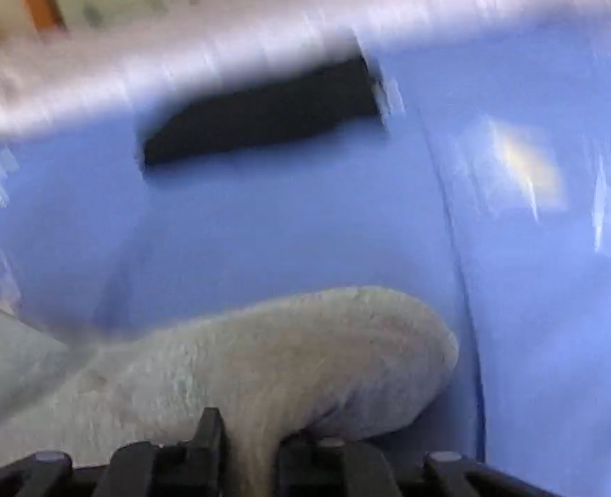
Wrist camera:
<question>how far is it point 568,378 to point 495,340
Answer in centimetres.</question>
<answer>4.5 cm.</answer>
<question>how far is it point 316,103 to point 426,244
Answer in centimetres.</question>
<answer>23.7 cm.</answer>
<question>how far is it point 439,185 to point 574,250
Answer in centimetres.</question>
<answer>13.2 cm.</answer>
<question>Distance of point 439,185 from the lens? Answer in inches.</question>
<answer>15.8 in.</answer>
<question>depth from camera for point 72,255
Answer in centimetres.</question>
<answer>46.2 cm.</answer>
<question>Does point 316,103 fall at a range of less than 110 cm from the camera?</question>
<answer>Yes.</answer>
